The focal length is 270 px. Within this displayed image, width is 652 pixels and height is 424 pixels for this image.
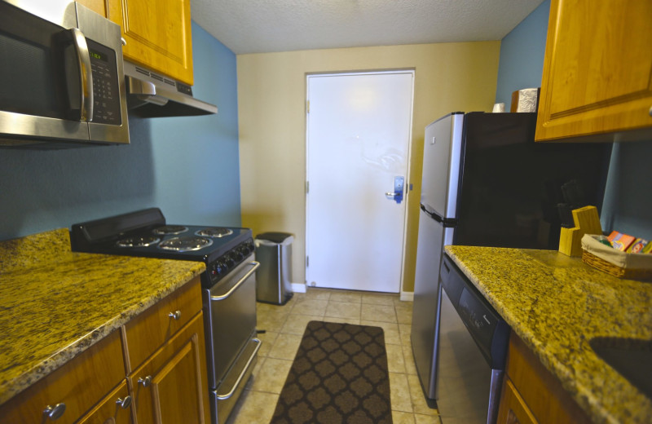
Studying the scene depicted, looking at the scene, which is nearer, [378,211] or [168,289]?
[168,289]

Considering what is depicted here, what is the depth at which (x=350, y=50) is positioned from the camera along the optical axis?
2535 mm

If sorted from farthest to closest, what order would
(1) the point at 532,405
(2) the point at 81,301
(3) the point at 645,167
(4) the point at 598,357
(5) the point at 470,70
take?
(5) the point at 470,70, (3) the point at 645,167, (2) the point at 81,301, (1) the point at 532,405, (4) the point at 598,357

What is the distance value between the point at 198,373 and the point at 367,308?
1734 mm

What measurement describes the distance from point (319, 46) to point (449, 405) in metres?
2.78

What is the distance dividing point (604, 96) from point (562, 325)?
702 millimetres

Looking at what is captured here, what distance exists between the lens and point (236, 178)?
282 cm

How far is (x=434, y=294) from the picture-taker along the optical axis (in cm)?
146

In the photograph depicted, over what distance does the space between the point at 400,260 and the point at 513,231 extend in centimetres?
153

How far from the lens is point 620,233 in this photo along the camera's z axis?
3.67 feet

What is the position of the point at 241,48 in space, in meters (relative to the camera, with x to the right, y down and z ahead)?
(-0.79, -1.53, 2.55)

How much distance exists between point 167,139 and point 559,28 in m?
2.11

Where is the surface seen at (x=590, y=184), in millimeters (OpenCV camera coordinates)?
(1238, -128, 1276)

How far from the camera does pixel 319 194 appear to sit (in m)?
2.83

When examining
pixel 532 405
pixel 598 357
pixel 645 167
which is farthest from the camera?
pixel 645 167

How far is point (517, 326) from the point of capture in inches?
26.3

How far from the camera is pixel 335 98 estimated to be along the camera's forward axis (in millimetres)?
2658

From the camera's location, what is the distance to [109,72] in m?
0.92

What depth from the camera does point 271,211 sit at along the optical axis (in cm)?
290

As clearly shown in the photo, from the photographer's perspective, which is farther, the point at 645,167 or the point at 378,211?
the point at 378,211

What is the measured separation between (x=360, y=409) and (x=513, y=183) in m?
1.45

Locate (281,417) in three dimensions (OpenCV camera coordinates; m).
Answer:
(-0.24, 1.11, 1.48)

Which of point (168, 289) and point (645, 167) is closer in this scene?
point (168, 289)
